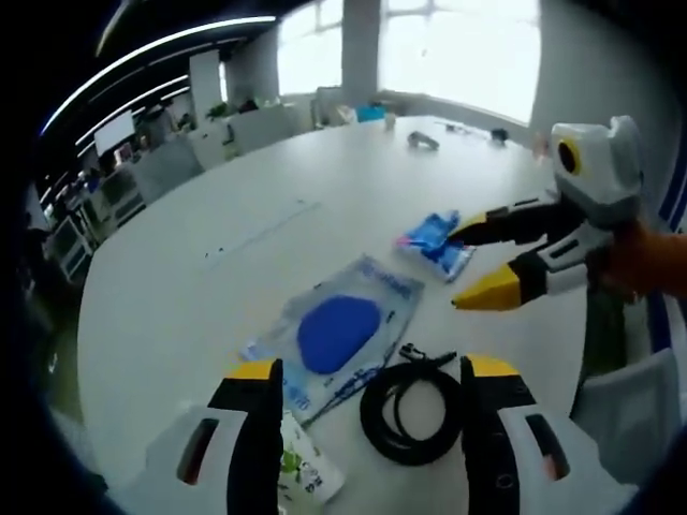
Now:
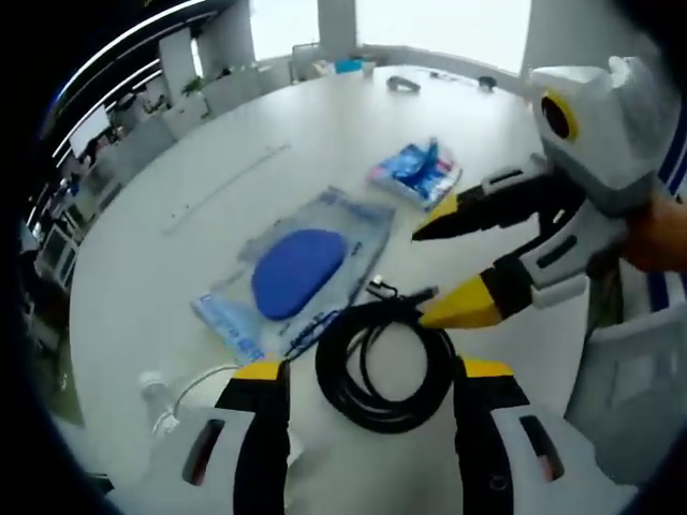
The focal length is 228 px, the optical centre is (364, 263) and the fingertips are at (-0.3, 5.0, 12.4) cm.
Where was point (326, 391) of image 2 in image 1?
[367, 431]
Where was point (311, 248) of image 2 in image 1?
[351, 313]
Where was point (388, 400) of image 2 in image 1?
[414, 439]
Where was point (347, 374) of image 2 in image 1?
[383, 419]
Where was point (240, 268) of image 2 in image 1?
[285, 324]
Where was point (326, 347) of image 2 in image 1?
[368, 397]
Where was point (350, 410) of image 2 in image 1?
[385, 448]
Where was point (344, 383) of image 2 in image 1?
[380, 426]
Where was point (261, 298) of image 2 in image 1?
[306, 353]
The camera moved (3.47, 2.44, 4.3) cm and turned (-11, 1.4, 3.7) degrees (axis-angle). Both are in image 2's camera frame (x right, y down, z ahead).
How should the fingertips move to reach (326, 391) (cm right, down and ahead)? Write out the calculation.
In image 1: (367, 431)
Lens distortion: too large to triangulate
Estimated depth ≈ 15.2 cm
Right of the camera ≈ -2.9 cm
Down from the camera ≈ 9.6 cm
From the fingertips = (right, down, depth) − fingertips = (-2.9, 9.6, 15.2) − (-0.3, 5.0, 12.4) = (-2.6, 4.6, 2.8) cm
Between the fingers? no
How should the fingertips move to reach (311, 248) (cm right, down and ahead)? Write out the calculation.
In image 1: (351, 313)
Lens distortion: small
With the camera's turn undone = (351, 313) rotated by (11, -1.4, -3.7) degrees = (348, 269)
Parallax in x = 348 − 311 = 37 px
Pixels from centre = 348 − 364 = -16 px
Depth = (focal length × move right − pixels from centre × move ahead) / parallax = (228 × 3.47 − (-16) × 4.3) / 37 = (791.16 − (-68.8)) / 37 = 859.96 / 37 = 23.2 cm
Right of the camera = (x − centre x) × depth / focal length = (311 − 364) × 23.2 / 228 = -5.4 cm
Down from the camera = (y − centre y) × depth / focal length = (248 − 263) × 23.2 / 228 = -1.5 cm
From the fingertips = (right, down, depth) − fingertips = (-5.4, -1.5, 23.2) − (-0.3, 5.0, 12.4) = (-5.1, -6.5, 10.8) cm
Between the fingers? no
